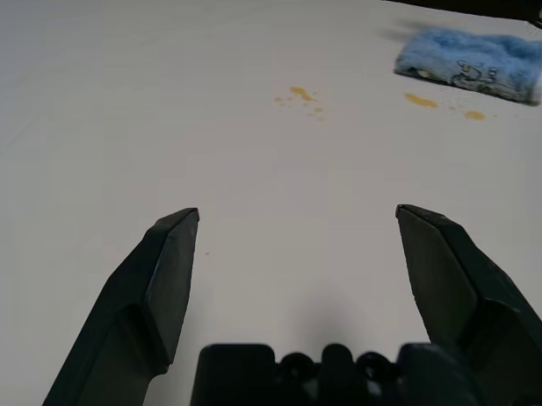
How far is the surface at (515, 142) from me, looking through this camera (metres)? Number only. 0.322
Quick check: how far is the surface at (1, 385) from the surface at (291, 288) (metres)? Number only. 0.134
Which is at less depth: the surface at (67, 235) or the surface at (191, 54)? surface at (67, 235)
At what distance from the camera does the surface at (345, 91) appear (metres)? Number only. 0.387
